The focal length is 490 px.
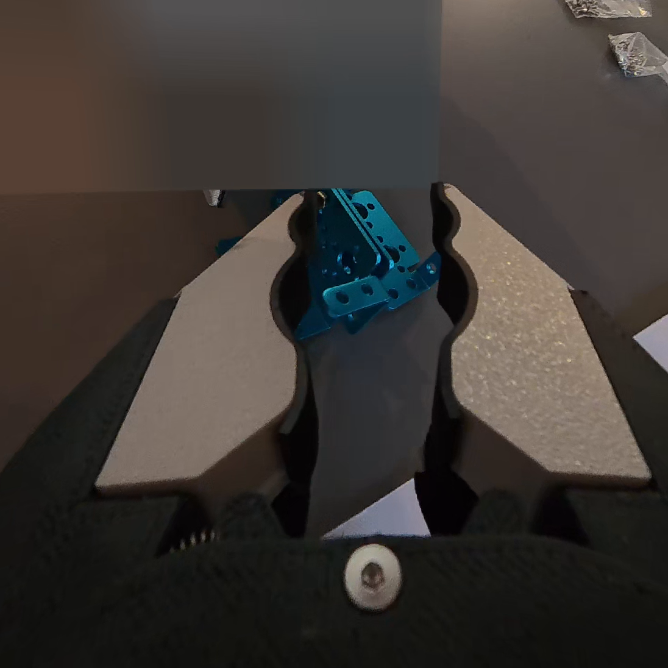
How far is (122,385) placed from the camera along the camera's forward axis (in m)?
0.083

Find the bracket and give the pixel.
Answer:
[360,270]

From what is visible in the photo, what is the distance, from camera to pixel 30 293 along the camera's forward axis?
0.159 m

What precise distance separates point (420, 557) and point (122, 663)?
2.9 cm

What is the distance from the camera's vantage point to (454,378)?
0.078 m

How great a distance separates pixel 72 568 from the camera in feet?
0.210

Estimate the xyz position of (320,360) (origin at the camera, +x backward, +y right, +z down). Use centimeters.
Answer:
(-17.0, -0.3, 0.7)

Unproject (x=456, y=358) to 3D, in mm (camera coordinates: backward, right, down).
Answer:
(-81, 21, 3)

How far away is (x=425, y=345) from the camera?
0.179 metres

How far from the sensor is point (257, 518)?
65 mm

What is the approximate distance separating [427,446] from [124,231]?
0.406 ft

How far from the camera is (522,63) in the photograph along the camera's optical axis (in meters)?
0.238

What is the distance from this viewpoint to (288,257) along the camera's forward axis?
4.06 inches

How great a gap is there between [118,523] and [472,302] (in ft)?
0.206
